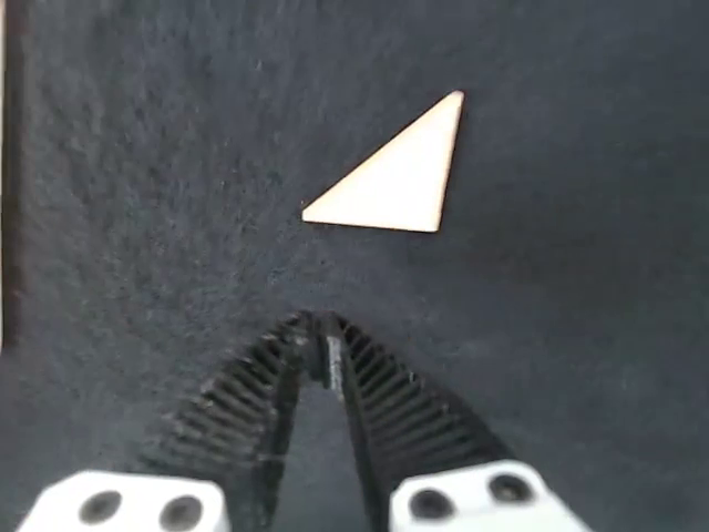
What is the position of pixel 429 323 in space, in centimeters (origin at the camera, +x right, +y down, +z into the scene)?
(2.5, 2.0, 15.5)

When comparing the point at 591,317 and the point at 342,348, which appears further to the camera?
the point at 591,317

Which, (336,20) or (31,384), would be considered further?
(31,384)

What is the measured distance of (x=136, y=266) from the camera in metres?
0.148

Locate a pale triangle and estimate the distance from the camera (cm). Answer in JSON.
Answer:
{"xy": [398, 175], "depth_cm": 13.5}

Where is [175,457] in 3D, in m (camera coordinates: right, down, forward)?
(-0.029, 0.033, 0.084)

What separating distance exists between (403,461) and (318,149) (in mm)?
81

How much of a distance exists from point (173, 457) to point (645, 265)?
0.135 meters

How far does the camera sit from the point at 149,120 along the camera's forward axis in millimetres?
131

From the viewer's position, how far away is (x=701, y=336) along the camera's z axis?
15.7 cm

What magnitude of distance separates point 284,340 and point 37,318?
9.0 cm

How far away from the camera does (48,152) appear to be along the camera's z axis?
0.134m

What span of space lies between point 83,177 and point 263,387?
0.267ft

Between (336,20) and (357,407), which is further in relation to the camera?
(336,20)

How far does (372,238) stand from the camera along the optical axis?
0.472ft

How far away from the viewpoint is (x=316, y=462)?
0.181m

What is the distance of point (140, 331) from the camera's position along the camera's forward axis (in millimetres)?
157

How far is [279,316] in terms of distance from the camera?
155mm
